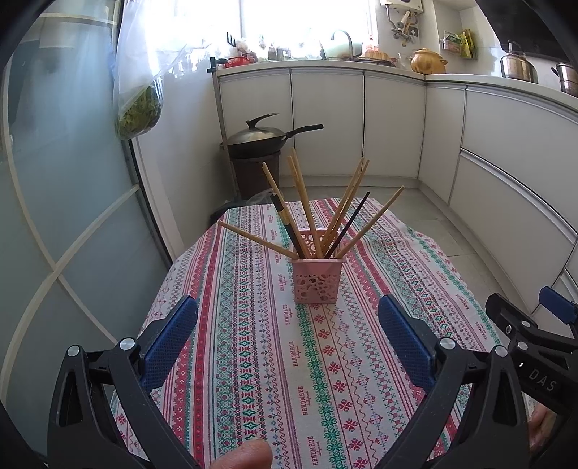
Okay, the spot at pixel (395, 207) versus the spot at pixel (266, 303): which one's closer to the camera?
spot at pixel (266, 303)
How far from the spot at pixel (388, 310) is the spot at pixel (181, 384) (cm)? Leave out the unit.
29.3
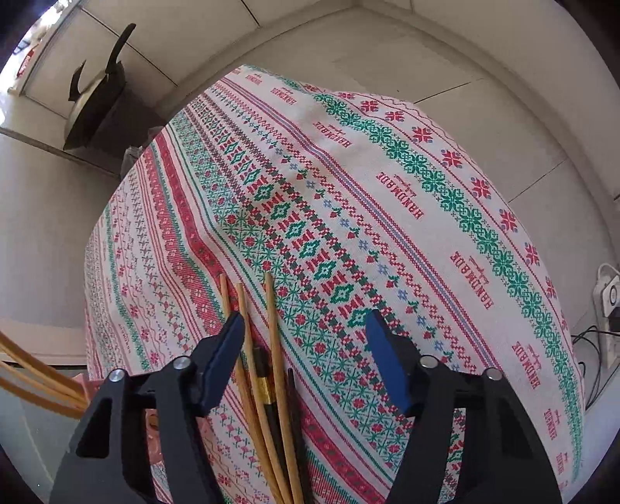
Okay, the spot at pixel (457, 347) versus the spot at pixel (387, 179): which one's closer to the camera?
spot at pixel (457, 347)
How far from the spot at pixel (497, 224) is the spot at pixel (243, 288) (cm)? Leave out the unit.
17.8
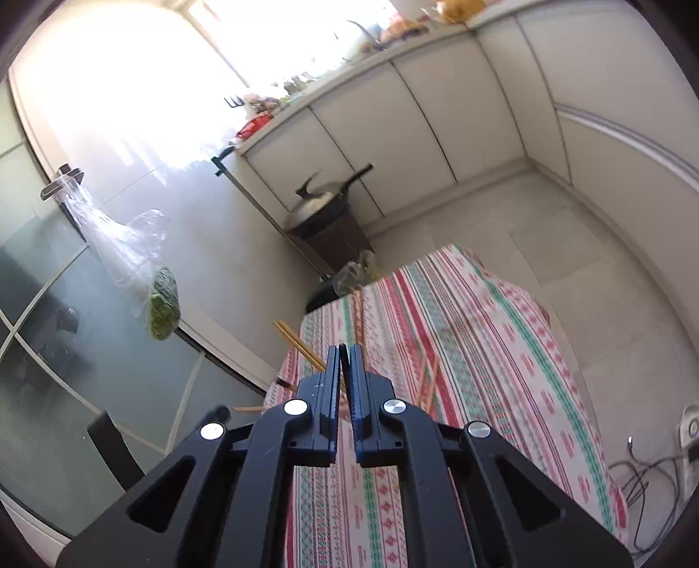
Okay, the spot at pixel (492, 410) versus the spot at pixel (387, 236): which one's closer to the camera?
spot at pixel (492, 410)
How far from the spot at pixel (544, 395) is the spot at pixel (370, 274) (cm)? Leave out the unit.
85.6
